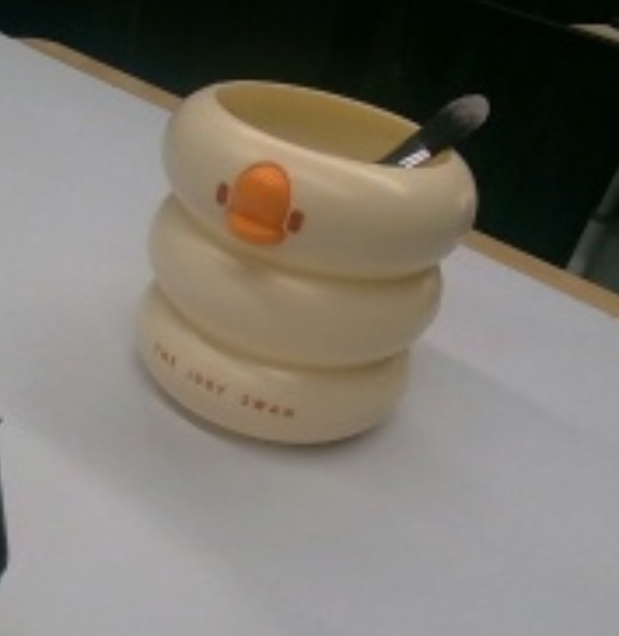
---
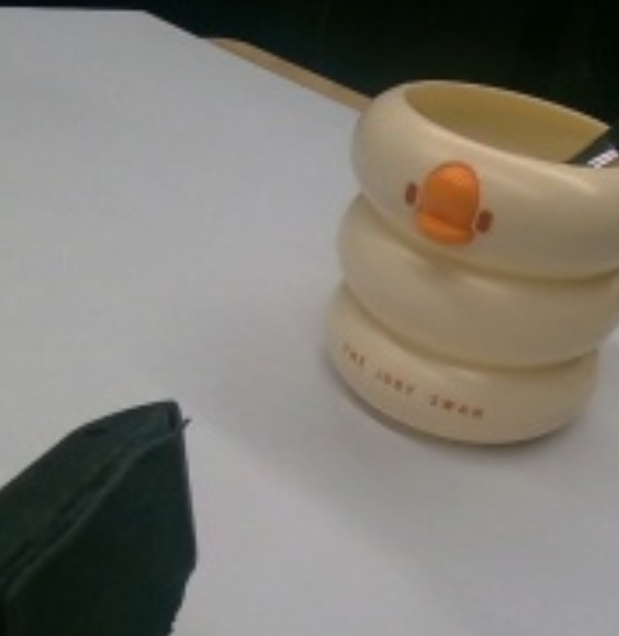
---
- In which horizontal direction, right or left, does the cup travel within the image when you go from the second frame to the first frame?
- left
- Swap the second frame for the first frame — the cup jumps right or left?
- left
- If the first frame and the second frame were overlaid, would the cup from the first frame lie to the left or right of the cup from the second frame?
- left
